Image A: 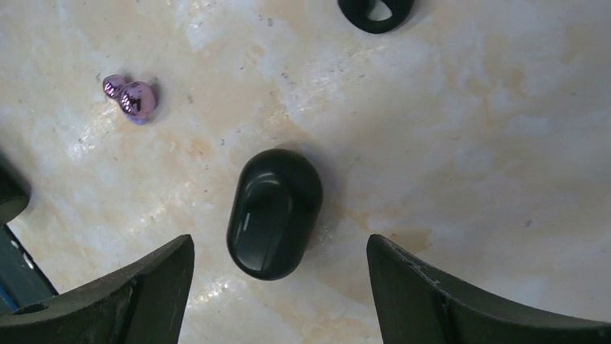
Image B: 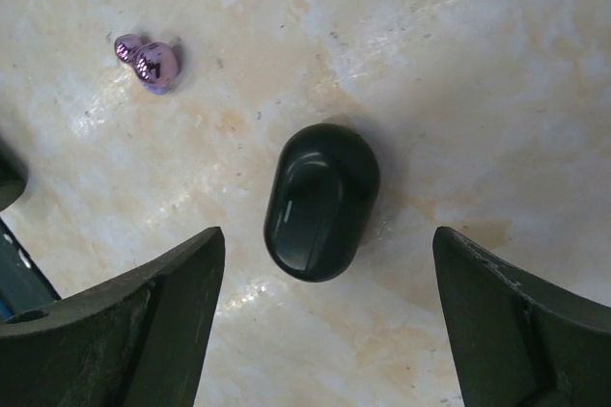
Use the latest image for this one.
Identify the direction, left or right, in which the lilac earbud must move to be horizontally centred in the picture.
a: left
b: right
b

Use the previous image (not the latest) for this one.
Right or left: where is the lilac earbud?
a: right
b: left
b

